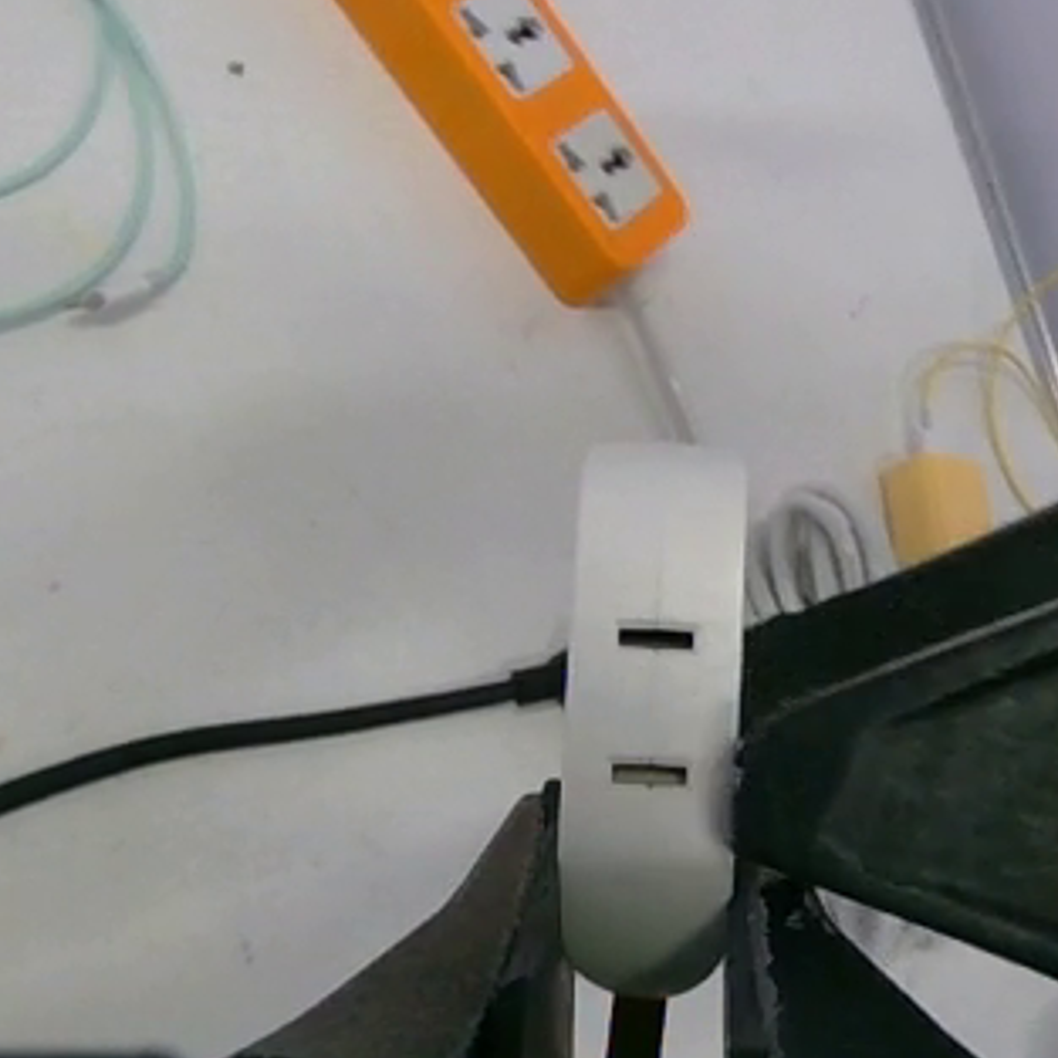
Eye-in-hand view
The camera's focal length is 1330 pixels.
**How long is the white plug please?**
5 centimeters

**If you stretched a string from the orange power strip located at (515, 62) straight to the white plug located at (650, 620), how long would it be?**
36 centimeters

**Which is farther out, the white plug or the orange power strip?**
The orange power strip

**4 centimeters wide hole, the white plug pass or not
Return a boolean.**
True

